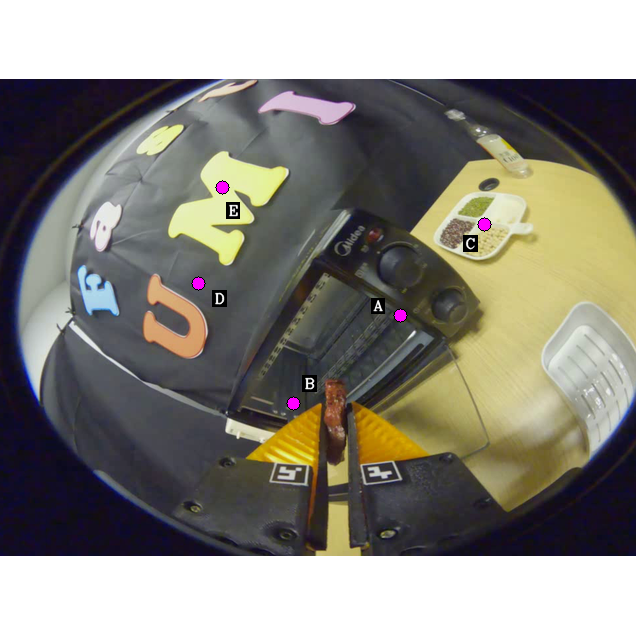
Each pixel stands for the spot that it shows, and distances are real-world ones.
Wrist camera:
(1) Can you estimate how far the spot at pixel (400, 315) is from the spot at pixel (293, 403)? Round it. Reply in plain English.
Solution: Roughly 9 in.
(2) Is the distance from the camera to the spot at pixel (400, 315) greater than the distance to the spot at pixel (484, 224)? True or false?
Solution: false
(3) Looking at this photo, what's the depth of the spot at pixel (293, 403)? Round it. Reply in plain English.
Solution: Its depth is about 12 in.
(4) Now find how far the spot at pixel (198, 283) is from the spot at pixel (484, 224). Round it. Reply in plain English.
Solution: It's about 30 in.
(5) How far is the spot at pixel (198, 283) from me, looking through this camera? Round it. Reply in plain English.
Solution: Somewhere near 24 in.
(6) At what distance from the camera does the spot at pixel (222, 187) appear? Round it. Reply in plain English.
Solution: 18 in, roughly.
